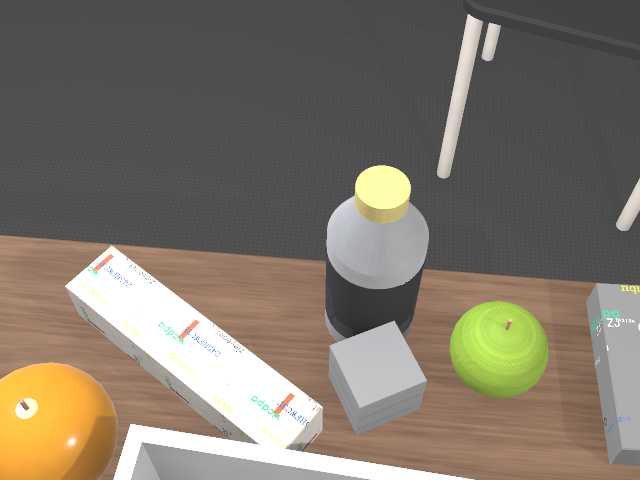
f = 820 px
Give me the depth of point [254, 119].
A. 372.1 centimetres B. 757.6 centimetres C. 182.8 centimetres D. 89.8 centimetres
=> C.
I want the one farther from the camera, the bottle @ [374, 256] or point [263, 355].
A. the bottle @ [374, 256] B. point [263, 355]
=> B.
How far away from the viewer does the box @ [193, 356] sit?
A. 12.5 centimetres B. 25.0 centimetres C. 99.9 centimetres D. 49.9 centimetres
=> D.
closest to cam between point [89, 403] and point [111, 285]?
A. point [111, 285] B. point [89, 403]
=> B.
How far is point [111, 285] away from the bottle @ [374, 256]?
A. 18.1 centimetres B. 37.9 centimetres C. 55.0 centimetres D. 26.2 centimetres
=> A.
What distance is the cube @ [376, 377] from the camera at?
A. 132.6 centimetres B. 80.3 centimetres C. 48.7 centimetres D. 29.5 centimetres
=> C.
